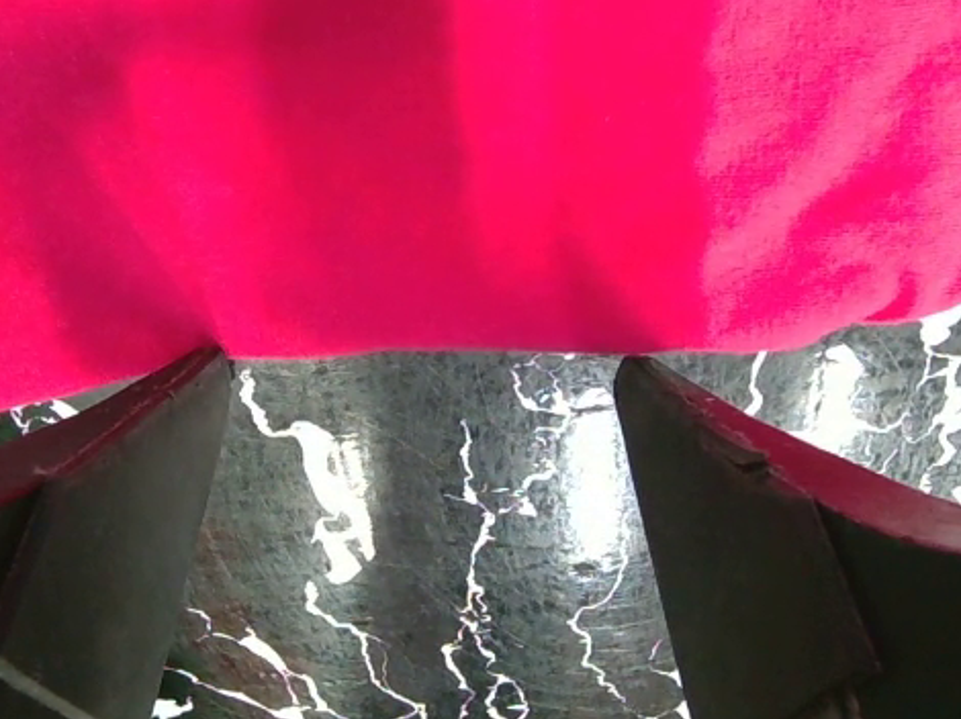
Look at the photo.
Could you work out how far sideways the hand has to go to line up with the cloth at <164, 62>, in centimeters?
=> 3.6 centimeters left, approximately.
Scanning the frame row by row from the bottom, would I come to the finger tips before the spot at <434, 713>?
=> No.
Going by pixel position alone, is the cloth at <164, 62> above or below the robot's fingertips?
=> The cloth at <164, 62> appears above the robot's fingertips in the 2D image.
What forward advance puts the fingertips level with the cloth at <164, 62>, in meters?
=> About 0.014 meters.
